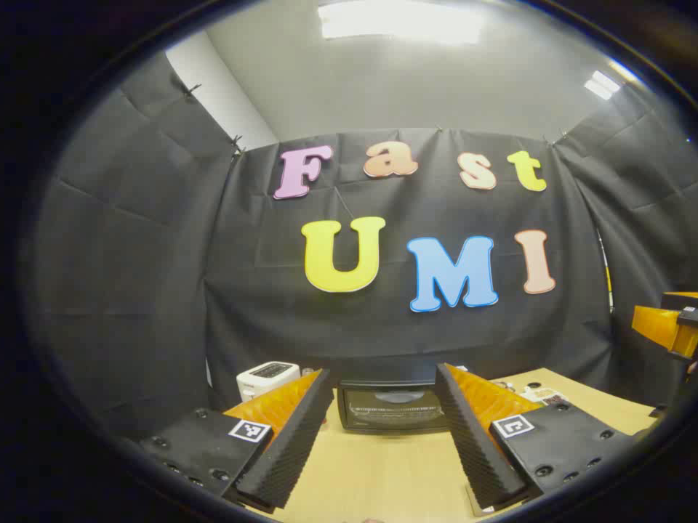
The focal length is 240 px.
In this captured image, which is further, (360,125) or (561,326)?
(360,125)

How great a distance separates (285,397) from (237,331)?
93.9 cm

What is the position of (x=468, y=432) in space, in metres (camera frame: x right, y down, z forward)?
(0.047, 0.081, 0.061)

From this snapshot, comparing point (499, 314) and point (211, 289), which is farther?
point (211, 289)

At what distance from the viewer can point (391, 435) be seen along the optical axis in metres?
0.435

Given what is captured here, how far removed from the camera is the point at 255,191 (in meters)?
1.105

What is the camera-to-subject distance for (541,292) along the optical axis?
730 millimetres

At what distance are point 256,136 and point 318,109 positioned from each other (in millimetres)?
700

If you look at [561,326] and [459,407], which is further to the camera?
[561,326]

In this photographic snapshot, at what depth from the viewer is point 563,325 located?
667 millimetres

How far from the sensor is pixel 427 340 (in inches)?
30.70

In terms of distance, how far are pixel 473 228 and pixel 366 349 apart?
704mm

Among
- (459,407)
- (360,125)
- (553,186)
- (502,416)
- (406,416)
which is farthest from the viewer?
(360,125)

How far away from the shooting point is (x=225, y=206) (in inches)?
42.38

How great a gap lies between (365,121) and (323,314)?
2.250 m

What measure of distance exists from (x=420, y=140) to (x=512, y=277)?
0.902 m

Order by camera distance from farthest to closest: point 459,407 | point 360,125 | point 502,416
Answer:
point 360,125 > point 459,407 > point 502,416

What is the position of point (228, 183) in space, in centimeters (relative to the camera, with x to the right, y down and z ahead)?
(-69.4, -49.8, 112.7)

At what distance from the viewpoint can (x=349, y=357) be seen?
81.3 cm

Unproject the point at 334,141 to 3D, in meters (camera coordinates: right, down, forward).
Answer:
(-0.103, -0.762, 1.143)

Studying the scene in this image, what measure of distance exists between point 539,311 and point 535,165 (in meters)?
0.905

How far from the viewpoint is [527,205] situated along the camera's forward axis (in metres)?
0.835

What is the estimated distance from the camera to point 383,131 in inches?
43.47
